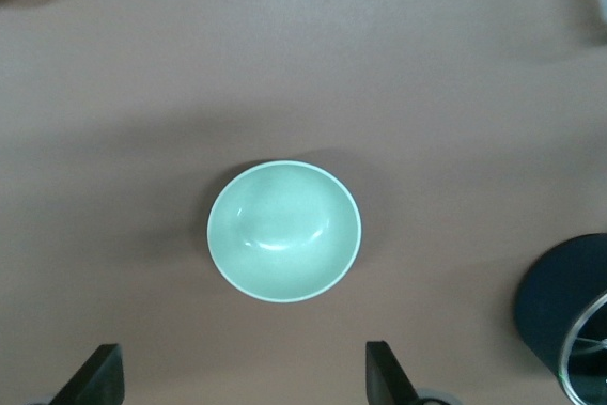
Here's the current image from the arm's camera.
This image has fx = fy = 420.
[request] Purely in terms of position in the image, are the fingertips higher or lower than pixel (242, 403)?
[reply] In the image, the fingertips appear higher than pixel (242, 403).
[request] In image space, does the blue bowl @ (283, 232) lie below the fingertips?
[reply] No.
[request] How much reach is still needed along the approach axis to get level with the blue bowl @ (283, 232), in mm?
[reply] The blue bowl @ (283, 232): 249 millimeters.
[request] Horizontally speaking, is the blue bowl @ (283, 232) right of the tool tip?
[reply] yes
